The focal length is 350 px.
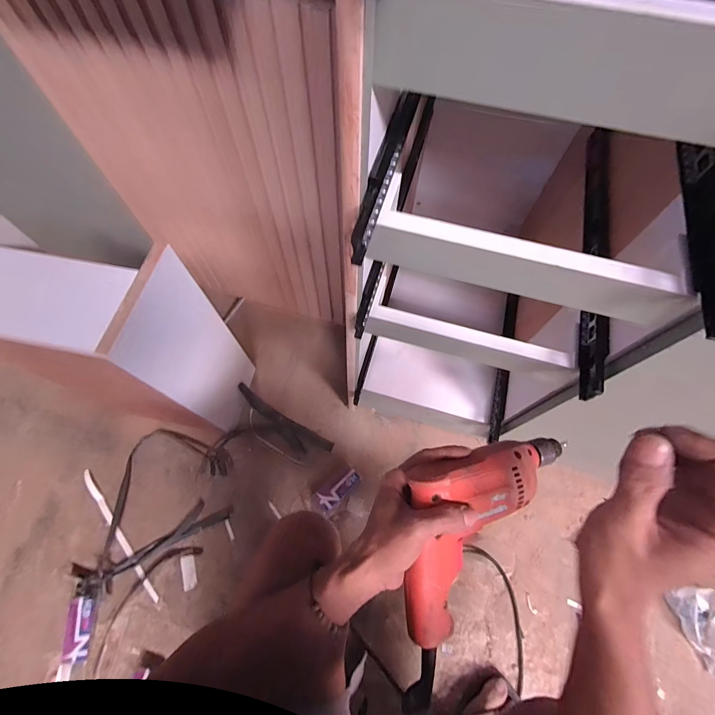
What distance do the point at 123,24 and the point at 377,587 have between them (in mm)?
671

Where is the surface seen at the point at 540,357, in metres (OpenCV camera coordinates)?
(0.233, 0.000, 0.443)

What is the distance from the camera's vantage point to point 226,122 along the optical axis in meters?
0.478

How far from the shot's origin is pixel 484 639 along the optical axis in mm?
689

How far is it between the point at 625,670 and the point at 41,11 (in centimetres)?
86.5

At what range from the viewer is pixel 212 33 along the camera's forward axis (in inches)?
15.01

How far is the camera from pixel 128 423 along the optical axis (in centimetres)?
84.3

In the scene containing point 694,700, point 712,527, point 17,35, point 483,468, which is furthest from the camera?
point 694,700

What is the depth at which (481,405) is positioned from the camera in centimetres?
72.2

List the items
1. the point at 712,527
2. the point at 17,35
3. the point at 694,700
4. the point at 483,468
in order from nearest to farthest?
the point at 712,527
the point at 483,468
the point at 17,35
the point at 694,700

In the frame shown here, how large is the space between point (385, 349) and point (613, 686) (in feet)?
1.924

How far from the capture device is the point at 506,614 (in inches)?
27.71

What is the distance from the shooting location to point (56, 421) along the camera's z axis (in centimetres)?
86.0

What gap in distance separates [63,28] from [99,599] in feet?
3.079

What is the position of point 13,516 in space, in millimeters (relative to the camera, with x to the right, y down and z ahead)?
(-767, 354, 776)

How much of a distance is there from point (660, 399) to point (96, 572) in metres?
1.194

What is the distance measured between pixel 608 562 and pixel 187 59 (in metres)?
0.648

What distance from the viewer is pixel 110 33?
1.359 ft

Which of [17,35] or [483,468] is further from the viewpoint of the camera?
[17,35]

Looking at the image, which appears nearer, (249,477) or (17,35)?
(17,35)

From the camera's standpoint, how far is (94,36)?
1.392ft

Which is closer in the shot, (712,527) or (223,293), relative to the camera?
(712,527)

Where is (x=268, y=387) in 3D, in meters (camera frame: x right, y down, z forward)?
(-0.227, 0.077, 0.883)
